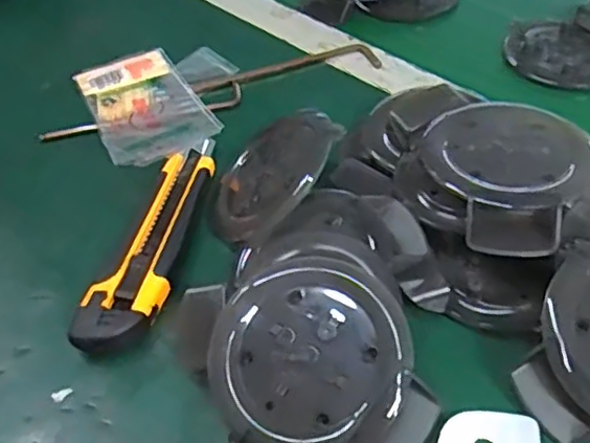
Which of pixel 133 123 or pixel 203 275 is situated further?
pixel 133 123

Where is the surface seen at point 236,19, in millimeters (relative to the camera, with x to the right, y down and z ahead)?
(-47, -163, 534)

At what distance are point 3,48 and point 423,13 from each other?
339 mm

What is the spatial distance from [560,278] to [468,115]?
0.111 metres

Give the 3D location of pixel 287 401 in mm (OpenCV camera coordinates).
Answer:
(-3, 79, 290)

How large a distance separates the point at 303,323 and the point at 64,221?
0.591 feet

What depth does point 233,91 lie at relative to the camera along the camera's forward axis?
47.2cm

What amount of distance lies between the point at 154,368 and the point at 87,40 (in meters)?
0.312

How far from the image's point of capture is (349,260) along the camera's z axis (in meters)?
0.319

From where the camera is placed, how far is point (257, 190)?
384 mm

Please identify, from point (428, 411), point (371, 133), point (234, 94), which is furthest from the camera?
point (234, 94)

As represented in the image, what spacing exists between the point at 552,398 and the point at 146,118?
298 millimetres

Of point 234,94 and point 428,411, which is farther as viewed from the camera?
point 234,94

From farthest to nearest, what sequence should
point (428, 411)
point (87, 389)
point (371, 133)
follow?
1. point (371, 133)
2. point (87, 389)
3. point (428, 411)

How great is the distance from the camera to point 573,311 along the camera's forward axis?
29.5 cm

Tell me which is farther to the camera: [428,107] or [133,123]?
[133,123]

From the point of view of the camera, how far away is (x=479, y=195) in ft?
1.055

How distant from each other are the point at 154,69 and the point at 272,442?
0.307m

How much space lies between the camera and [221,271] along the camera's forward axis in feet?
1.210

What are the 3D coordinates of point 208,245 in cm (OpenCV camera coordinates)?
(-4.9, 1.4, 37.6)

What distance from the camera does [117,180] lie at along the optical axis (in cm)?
40.0

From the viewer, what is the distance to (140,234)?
37.0cm

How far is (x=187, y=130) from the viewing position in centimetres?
41.9
